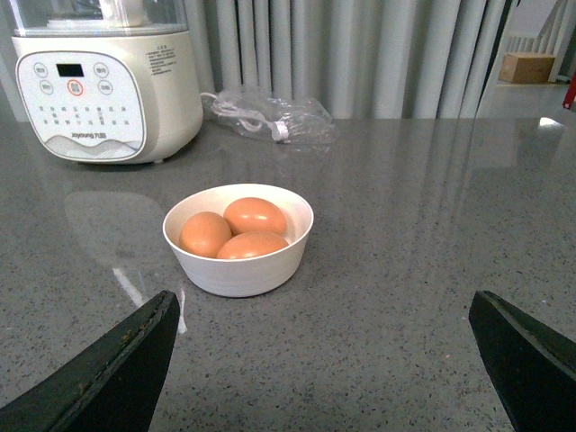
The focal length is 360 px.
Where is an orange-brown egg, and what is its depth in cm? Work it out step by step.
Pixel: (247, 215)
Opposite edges: (224, 215), (284, 216)
Apparent size = √((284 − 224)² + (216 − 215)²) = 60 px
Physical size ≈ 5.2 cm
Depth = focal length × physical size / apparent size = 360 × 5.2 / 60 = 31.2 cm
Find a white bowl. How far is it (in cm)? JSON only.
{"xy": [250, 276], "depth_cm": 24.9}
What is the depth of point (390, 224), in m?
0.362
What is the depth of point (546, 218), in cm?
37.0
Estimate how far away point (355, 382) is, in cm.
20.9
